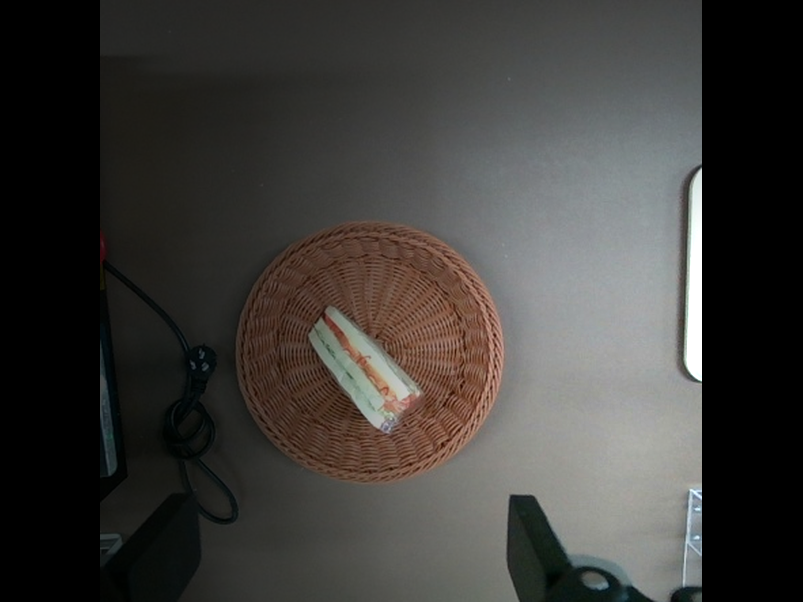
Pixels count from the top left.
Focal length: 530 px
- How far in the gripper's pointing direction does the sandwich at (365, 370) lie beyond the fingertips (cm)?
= 36.9
